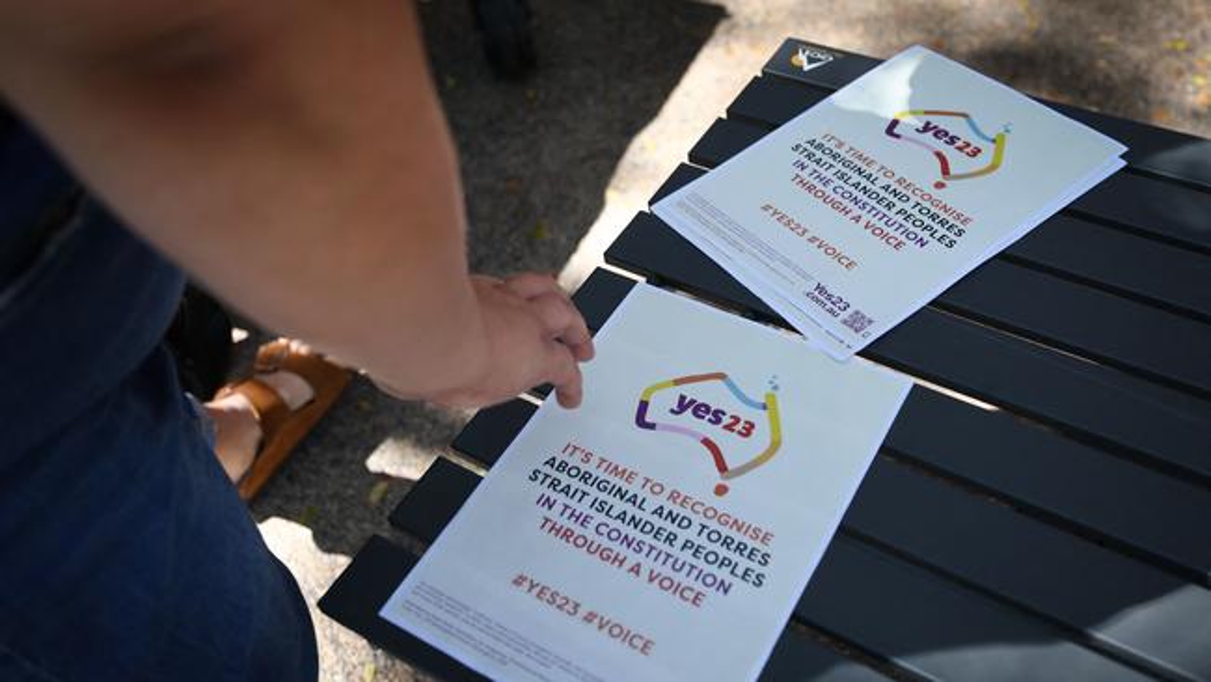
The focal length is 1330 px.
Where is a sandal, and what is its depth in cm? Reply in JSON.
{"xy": [276, 409], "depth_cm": 151.4}
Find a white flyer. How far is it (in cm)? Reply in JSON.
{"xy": [887, 196], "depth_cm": 104.5}
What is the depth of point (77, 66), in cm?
53.6
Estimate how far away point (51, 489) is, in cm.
74.1
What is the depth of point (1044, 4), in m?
1.999
